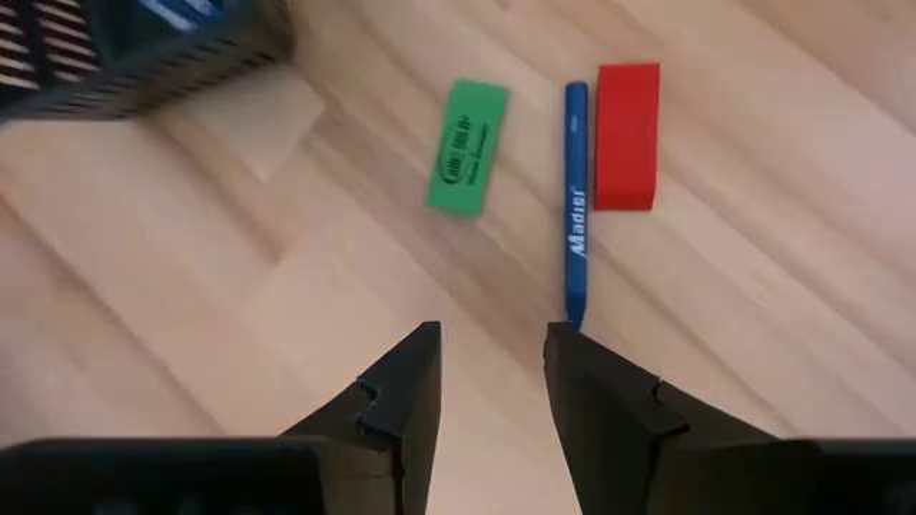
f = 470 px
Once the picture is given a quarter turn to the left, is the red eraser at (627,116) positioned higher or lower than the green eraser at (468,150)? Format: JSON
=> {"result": "higher"}
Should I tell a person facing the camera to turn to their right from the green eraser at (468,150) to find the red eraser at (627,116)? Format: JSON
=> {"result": "no"}
